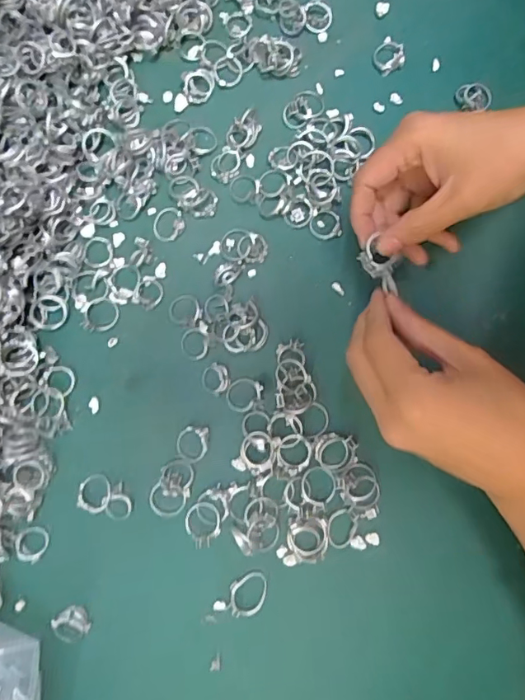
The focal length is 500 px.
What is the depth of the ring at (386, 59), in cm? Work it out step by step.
Edge pixels: (386, 38), (386, 76)
Actual size: about 2.7 cm
Size in the image = 76 - 38 = 38 px
Distance = focal length * actual size / size in the image = 500 * 2.7 / 38 = 35.5 cm
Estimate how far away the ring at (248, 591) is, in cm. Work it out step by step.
Edge pixels: (249, 572), (249, 617)
Actual size: about 2.6 cm
Size in the image = 617 - 572 = 45 px
Distance = focal length * actual size / size in the image = 500 * 2.6 / 45 = 28.9 cm
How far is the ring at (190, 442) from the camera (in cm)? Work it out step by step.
Edge pixels: (192, 425), (192, 463)
Actual size: about 2.3 cm
Size in the image = 463 - 425 = 38 px
Distance = focal length * actual size / size in the image = 500 * 2.3 / 38 = 30.3 cm
